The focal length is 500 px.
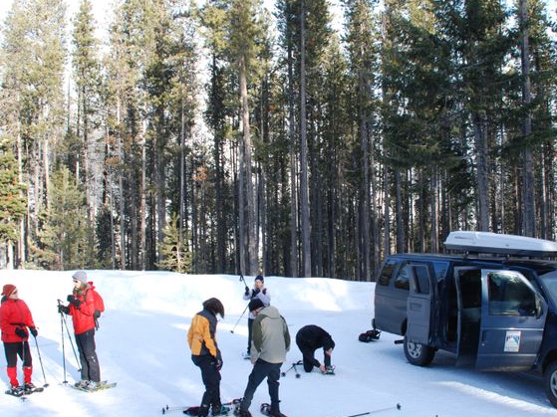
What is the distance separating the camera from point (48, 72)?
136 ft

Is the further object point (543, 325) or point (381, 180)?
point (381, 180)

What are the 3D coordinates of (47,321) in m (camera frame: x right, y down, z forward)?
(-7.22, 3.57, 15.98)

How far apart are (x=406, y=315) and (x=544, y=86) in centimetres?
2569

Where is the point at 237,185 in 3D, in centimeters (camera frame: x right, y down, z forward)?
(-333, -187, 4169)

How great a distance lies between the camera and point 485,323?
788cm

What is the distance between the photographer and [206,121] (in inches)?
1492

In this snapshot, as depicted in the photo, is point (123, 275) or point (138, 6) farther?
point (138, 6)

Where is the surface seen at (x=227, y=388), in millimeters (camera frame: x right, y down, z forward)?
(-856, 3063, 8421)

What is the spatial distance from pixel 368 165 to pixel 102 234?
29.7m

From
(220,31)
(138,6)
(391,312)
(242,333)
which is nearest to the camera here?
(391,312)

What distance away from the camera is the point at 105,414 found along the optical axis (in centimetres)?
729

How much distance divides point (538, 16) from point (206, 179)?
27.7 meters

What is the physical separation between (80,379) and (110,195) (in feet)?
120

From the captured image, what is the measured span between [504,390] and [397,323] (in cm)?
295

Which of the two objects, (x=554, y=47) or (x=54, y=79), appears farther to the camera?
(x=54, y=79)

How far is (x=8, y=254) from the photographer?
41.0m

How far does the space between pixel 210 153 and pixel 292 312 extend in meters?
31.2

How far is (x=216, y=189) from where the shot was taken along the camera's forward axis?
4011cm

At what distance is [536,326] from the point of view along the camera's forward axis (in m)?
7.51

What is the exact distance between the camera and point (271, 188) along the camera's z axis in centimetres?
4557

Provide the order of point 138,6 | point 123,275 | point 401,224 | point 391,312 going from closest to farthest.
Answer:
1. point 391,312
2. point 123,275
3. point 401,224
4. point 138,6

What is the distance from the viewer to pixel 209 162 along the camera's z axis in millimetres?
47103
